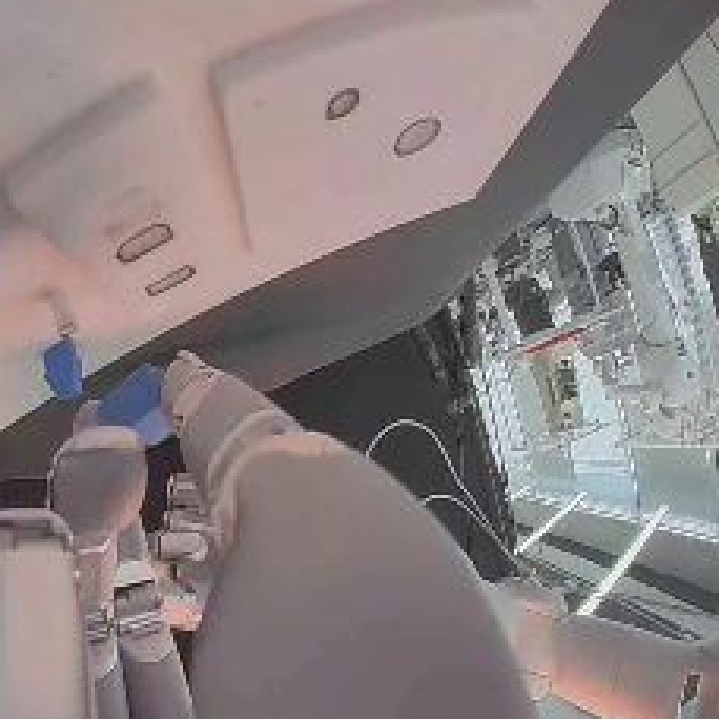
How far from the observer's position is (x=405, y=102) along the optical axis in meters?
0.16

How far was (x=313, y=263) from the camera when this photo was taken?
0.28 meters

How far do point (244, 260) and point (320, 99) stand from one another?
0.342 ft

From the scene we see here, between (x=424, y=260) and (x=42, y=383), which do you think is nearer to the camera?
(x=42, y=383)

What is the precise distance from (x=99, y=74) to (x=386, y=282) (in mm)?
323

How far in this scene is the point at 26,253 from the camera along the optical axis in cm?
12.5

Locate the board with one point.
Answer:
(99, 14)

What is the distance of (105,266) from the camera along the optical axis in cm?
15.1

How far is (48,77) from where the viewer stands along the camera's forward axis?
3.21 inches

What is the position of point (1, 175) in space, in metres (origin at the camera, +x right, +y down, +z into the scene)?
(-0.095, -0.051, 0.093)

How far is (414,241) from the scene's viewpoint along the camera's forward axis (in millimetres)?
335

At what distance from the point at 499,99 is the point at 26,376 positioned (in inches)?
10.84

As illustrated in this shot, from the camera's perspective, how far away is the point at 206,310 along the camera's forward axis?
270 mm

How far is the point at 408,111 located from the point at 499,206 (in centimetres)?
19.1

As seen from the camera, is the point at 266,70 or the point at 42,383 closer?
the point at 266,70

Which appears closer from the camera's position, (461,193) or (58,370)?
(58,370)

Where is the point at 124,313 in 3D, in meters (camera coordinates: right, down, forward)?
(-0.125, -0.026, 0.211)

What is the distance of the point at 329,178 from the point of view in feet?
0.61
